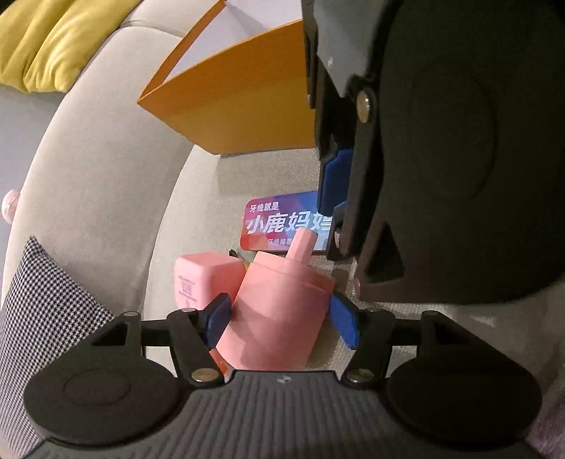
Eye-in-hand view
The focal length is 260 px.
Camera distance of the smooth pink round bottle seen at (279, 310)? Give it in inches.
5.1 inches
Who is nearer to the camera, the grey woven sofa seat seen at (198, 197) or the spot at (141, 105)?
the spot at (141, 105)
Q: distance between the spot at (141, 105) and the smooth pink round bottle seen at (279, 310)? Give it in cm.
21.1 centimetres
